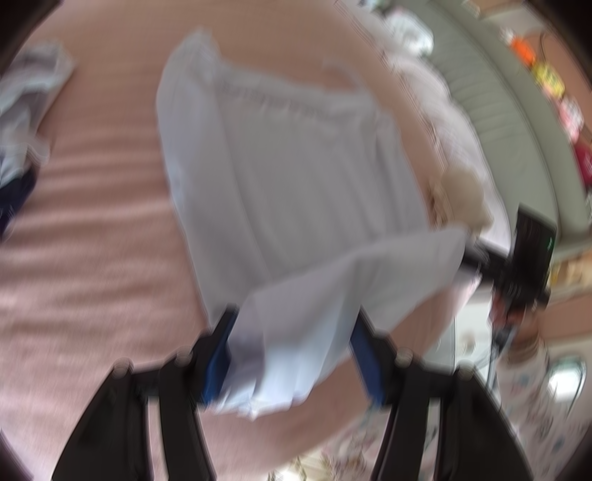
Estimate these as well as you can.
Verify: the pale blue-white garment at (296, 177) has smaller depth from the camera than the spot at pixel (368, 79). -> yes
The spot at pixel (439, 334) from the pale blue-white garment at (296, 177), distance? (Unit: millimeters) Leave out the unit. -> 326
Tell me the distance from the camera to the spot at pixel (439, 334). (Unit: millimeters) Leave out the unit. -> 295
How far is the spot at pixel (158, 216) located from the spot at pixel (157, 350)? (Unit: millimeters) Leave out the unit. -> 79
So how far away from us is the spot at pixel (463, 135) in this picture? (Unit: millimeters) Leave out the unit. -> 551
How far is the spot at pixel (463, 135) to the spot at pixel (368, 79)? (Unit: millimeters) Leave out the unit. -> 506
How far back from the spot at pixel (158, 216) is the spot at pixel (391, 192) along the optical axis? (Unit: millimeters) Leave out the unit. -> 118
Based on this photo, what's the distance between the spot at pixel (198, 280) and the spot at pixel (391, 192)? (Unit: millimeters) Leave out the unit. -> 219
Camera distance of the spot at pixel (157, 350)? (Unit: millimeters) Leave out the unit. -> 105
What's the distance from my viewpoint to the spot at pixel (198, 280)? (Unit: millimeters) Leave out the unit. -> 126
